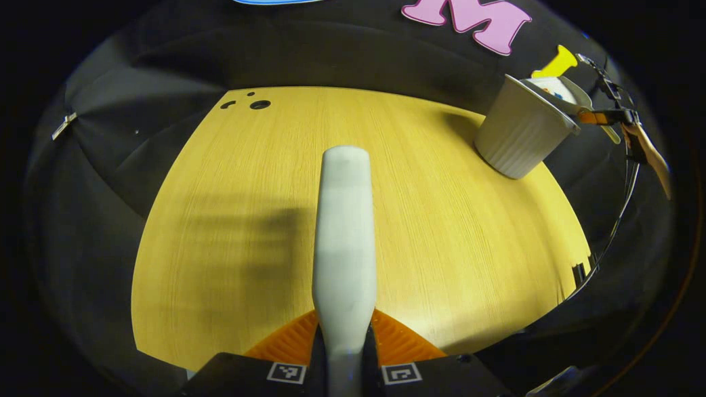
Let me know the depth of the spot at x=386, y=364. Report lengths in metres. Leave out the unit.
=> 0.067
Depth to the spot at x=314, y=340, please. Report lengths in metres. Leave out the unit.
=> 0.090
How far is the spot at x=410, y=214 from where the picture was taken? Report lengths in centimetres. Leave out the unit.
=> 32.4
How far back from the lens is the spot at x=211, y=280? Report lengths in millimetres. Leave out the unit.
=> 211
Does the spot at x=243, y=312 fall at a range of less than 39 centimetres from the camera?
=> yes
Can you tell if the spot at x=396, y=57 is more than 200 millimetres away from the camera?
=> yes
